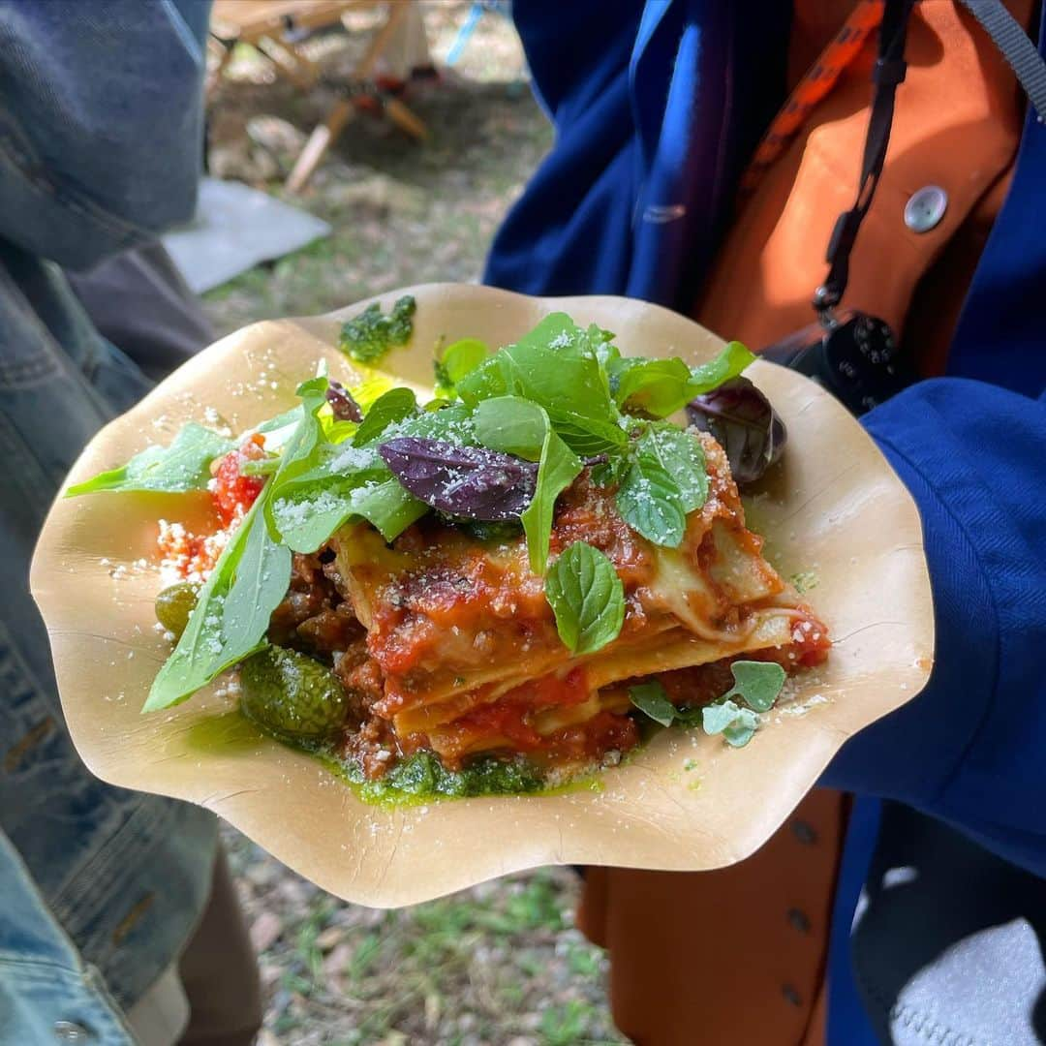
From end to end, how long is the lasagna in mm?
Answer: 128mm
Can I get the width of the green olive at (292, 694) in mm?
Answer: 20mm
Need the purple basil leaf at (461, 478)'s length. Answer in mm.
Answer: 39mm
